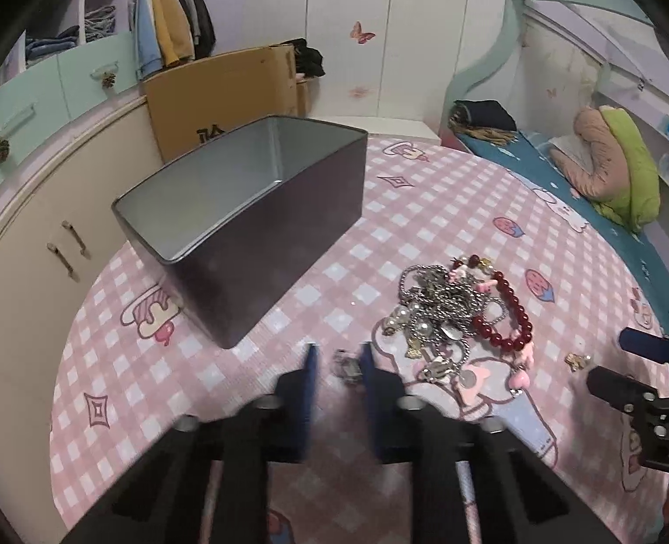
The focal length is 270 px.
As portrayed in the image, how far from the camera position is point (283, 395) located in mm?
84

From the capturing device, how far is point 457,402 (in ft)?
0.376

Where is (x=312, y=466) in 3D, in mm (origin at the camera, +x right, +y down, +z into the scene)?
(-11, 86, 97)

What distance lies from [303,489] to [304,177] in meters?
0.145

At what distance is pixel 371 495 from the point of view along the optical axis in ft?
0.287

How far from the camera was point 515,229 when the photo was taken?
20.4 centimetres

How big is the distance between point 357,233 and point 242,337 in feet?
0.355

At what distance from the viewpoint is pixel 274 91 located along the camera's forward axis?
2.046 ft

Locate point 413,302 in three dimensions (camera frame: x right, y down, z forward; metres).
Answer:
(0.044, 0.017, 0.147)

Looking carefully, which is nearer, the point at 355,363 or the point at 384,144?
the point at 355,363

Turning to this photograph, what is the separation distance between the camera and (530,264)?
176 millimetres

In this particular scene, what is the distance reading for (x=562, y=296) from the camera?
156mm

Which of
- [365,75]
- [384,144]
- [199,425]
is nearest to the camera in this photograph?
[199,425]

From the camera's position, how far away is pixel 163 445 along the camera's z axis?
52 mm

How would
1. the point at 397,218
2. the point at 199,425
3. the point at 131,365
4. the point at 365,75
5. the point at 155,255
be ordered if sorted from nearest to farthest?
the point at 199,425
the point at 155,255
the point at 131,365
the point at 397,218
the point at 365,75

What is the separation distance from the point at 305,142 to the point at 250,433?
19.6 centimetres

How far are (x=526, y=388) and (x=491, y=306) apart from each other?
5.8cm

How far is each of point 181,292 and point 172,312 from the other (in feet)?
0.221

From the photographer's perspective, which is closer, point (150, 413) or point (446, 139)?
point (150, 413)

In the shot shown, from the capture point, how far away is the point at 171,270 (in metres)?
0.086

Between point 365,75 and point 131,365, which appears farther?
point 365,75

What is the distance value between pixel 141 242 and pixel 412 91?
5.153 ft

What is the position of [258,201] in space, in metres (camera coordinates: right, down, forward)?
(-0.032, -0.029, 0.107)
